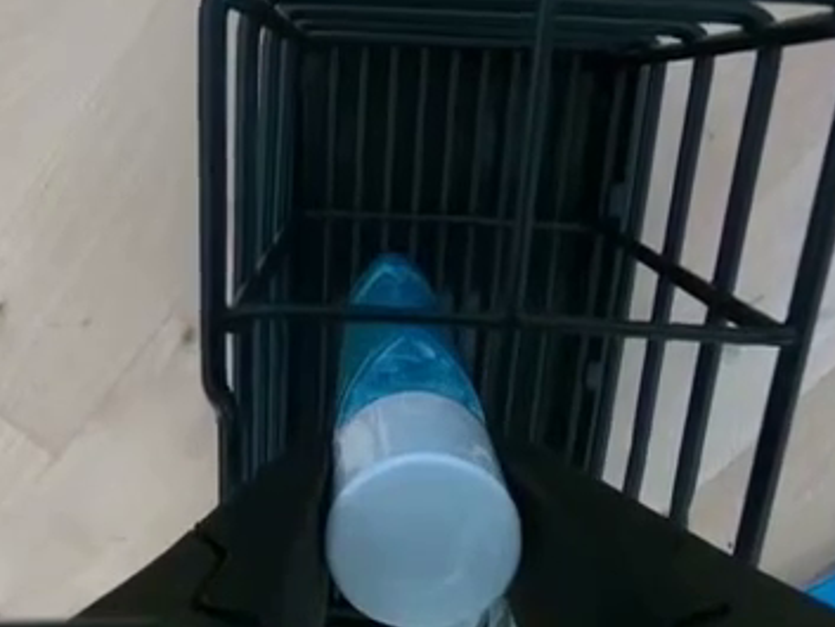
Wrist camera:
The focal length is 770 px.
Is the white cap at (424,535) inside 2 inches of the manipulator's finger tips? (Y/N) Y
